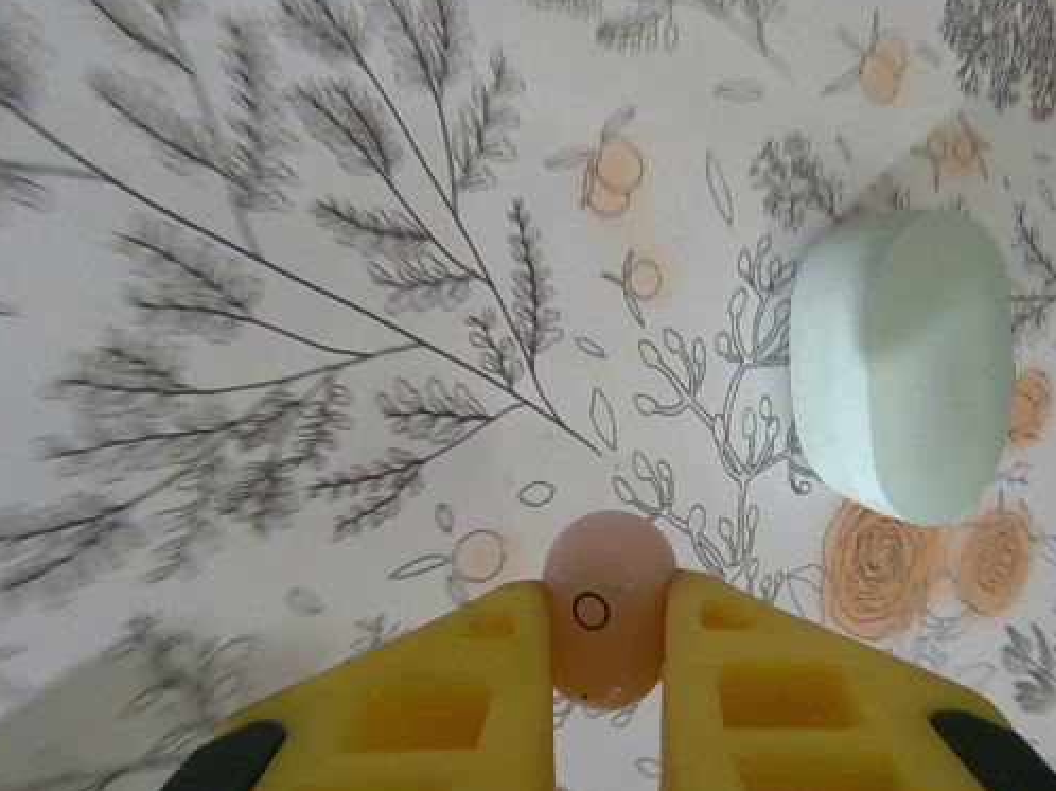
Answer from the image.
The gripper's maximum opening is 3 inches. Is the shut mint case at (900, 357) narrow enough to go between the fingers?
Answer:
yes
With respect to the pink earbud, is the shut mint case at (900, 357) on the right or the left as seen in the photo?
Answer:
right
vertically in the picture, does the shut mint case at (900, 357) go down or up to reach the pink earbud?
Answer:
down
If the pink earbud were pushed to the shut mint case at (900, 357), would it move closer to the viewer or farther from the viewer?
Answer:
farther
